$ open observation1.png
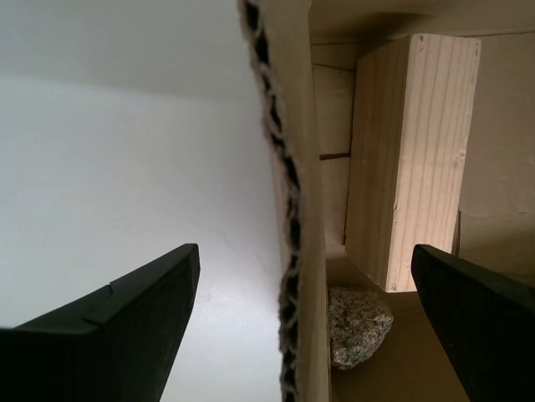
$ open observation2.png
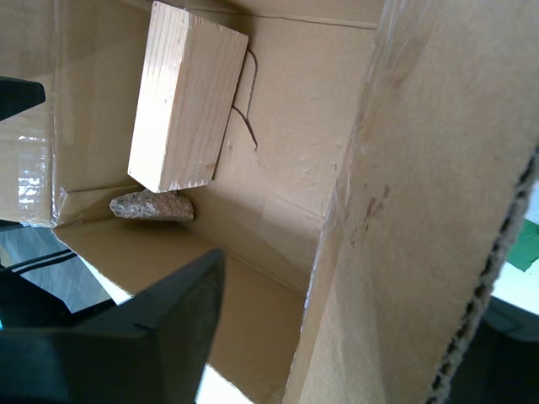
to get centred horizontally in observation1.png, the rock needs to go left.
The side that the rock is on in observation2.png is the left.
